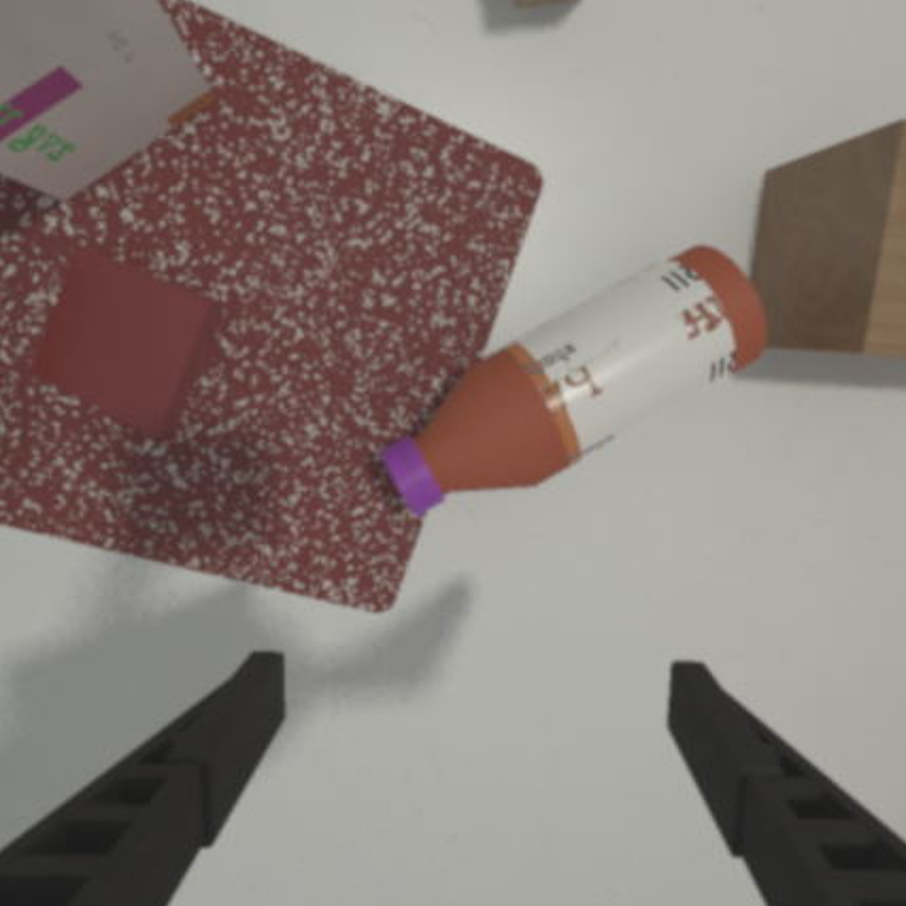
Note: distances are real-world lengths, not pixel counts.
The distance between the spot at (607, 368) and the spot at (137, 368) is 17.1 centimeters.
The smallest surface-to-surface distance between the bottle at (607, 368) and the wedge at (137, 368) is 7.5 centimeters.
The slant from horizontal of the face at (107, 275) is 27°.
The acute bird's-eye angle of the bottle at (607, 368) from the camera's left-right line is 28°.
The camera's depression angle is 75°.
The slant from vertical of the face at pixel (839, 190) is 0°.
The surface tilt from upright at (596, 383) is 82°.
